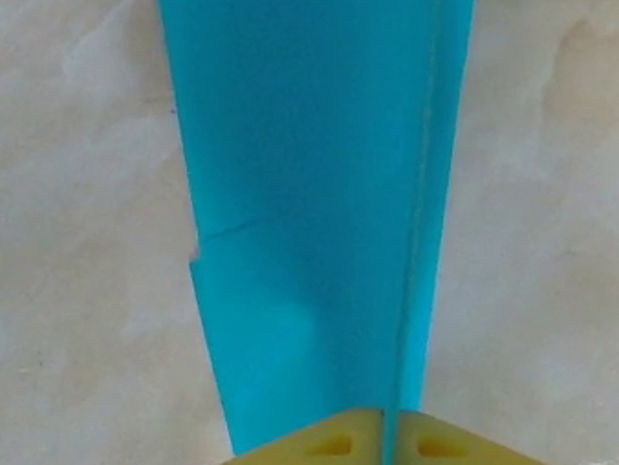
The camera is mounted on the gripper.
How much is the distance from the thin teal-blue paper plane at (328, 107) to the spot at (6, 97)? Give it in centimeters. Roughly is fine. about 6 cm
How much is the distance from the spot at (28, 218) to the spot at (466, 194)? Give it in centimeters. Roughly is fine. about 7 cm
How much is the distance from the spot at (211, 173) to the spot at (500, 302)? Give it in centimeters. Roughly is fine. about 5 cm
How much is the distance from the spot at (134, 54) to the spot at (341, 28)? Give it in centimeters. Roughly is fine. about 4 cm
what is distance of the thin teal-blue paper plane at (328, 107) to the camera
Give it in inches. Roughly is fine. about 5 in
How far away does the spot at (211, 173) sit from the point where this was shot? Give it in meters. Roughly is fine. about 0.12 m
